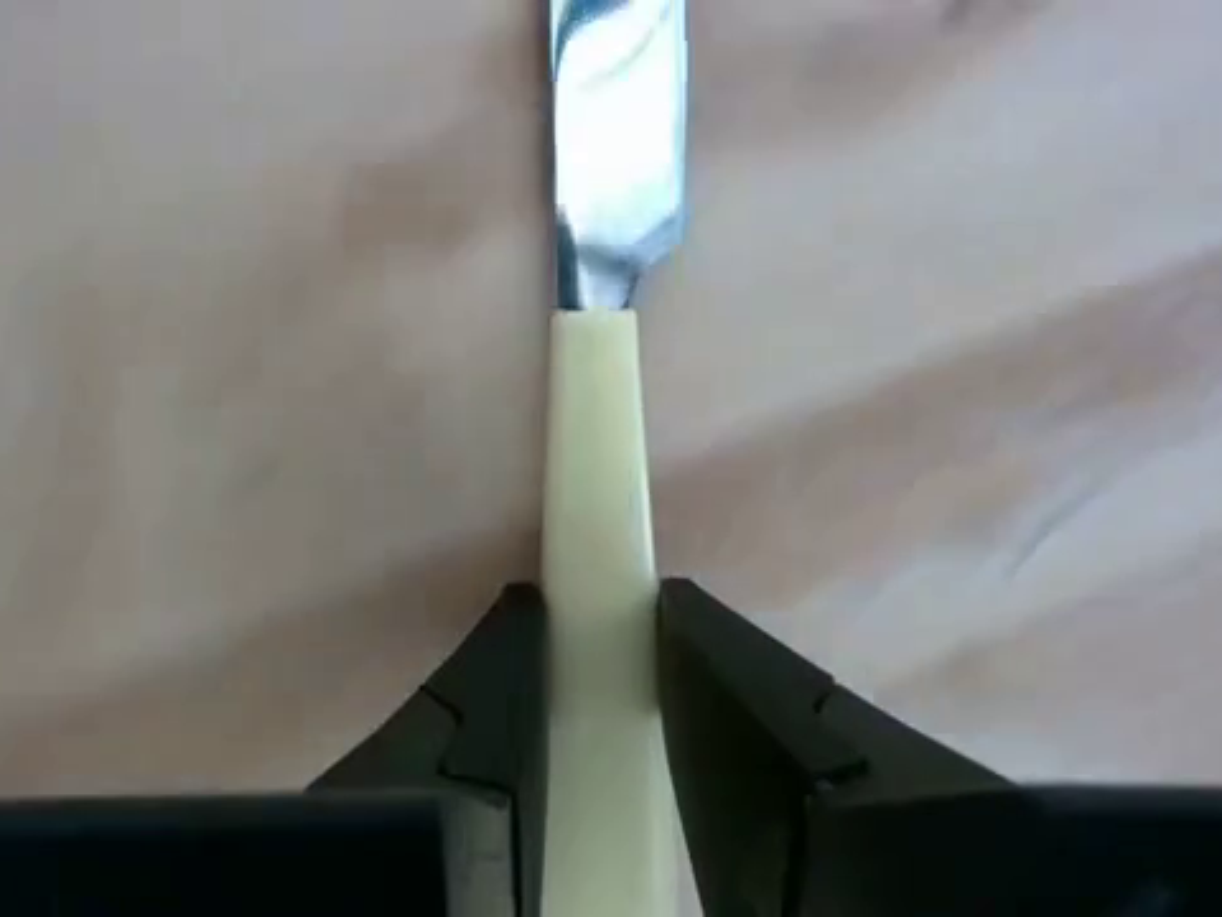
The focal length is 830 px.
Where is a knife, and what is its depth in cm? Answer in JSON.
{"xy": [589, 403], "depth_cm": 10.5}
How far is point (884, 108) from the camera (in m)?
0.107
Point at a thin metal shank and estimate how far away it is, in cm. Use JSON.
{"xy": [612, 263], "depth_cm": 10.4}
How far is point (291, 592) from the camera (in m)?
0.105
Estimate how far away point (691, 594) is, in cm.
9.9
